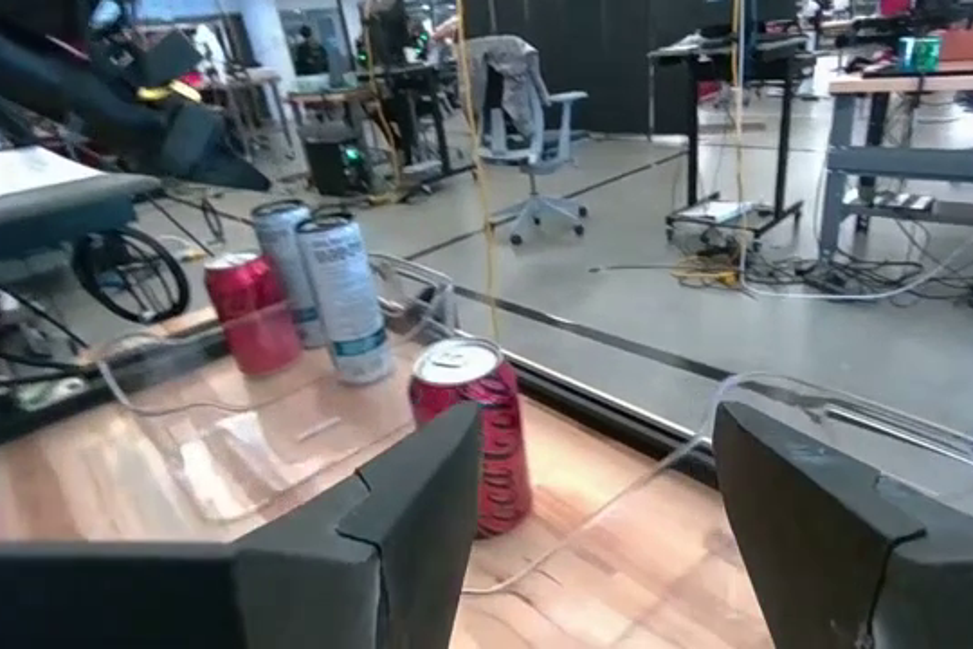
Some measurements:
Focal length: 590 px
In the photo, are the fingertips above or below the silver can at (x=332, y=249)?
Below
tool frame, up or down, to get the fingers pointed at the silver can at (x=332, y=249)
Down
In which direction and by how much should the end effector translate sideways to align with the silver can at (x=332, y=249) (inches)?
Left 7.7 in
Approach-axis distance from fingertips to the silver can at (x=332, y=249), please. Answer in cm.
Approximately 40.1 cm
